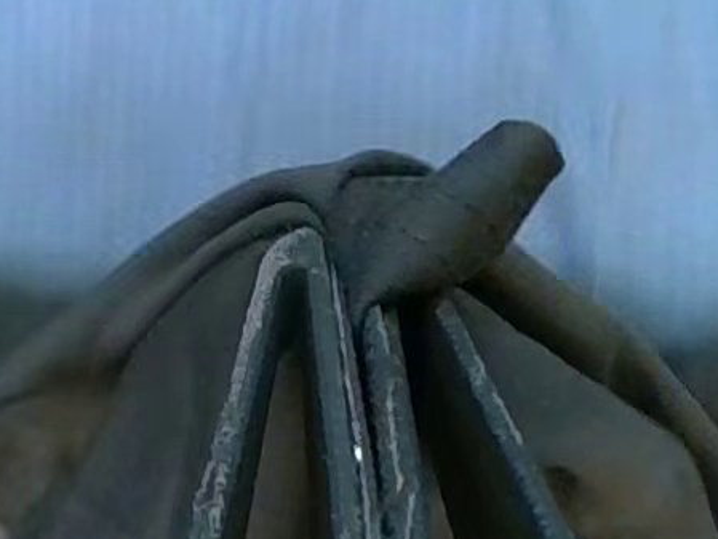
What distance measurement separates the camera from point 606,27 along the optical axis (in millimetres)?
334

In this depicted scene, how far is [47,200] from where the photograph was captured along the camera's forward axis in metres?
0.346

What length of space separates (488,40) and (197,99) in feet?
0.316

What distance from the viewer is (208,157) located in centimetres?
34.4

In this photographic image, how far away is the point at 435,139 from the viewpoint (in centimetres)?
33.6

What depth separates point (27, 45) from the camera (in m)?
0.349

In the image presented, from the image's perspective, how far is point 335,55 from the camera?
1.116 feet

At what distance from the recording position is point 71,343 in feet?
1.001

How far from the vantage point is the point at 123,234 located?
344 millimetres

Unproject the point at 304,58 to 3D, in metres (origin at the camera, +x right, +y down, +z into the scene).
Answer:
(-0.018, -0.069, 0.341)

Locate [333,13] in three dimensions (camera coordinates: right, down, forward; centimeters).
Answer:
(-0.9, -8.3, 34.0)

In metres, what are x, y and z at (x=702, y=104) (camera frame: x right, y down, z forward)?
(0.105, -0.051, 0.332)

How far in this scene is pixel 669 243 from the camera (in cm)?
33.0
